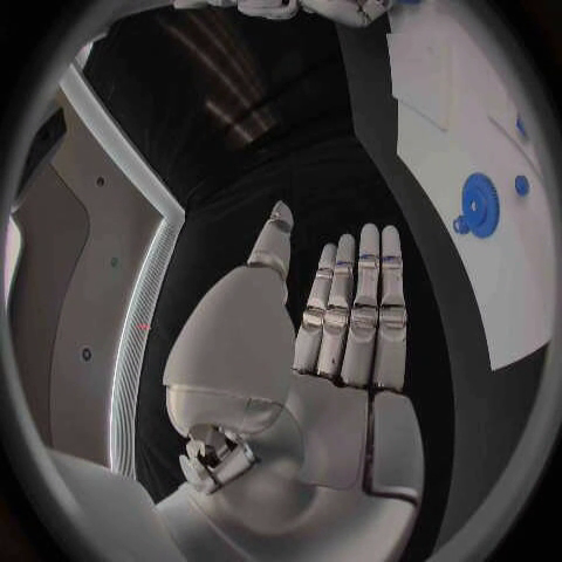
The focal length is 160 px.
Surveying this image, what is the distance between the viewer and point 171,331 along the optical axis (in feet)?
3.765

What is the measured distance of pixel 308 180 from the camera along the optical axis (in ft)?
3.558

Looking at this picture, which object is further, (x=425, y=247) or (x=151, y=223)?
(x=151, y=223)

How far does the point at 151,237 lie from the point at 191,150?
0.848 meters

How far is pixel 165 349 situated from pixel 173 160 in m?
1.543

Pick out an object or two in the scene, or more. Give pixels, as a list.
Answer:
- white board (491,293)

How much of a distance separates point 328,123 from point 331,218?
2.589 ft

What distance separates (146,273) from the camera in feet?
4.273

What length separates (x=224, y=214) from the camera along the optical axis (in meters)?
1.376

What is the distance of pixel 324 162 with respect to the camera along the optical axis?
3.572 ft

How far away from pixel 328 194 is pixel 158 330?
68.58 inches

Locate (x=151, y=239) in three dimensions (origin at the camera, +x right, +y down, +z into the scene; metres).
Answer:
(-1.423, -0.365, 1.362)

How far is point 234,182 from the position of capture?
1.522 m

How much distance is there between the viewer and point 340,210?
0.887m

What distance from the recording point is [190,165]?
1.373 meters

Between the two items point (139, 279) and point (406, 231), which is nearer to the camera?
point (406, 231)

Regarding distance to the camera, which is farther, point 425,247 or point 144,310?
point 144,310

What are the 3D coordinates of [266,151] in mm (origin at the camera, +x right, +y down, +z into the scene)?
(-155, -968, 1299)
